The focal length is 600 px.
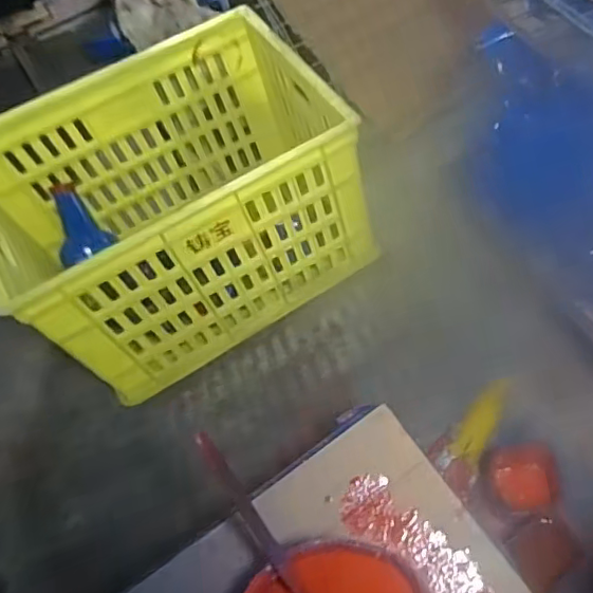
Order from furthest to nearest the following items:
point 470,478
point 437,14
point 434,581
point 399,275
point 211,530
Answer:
point 437,14, point 399,275, point 470,478, point 211,530, point 434,581

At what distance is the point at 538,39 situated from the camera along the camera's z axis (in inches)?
27.43

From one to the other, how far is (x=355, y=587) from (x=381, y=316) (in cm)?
54.4

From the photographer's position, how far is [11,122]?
958 mm

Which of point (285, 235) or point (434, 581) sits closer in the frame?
point (434, 581)

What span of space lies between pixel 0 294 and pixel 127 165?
375mm

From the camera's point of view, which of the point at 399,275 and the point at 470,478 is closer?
the point at 470,478

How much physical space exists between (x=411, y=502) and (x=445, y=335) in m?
0.447

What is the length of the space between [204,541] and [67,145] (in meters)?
0.676

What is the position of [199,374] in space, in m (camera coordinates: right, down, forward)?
(-0.147, 0.131, 1.022)

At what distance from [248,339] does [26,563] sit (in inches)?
17.50

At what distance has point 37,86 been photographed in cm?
144.1

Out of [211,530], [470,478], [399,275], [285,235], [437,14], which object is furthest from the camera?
[437,14]

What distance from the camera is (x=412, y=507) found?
575mm

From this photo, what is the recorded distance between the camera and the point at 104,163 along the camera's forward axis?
1073 mm

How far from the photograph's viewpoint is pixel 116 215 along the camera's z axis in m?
1.143

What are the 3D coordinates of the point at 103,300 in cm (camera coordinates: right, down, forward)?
(-23.8, 1.0, 84.9)

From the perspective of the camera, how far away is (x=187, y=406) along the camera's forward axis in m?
0.985

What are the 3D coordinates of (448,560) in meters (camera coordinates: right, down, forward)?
(0.147, 0.257, 0.547)

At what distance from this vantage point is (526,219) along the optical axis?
2.801 feet

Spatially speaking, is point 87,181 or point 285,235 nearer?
point 285,235

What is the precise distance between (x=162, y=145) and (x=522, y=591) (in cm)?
88.9

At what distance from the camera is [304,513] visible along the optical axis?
0.584 m
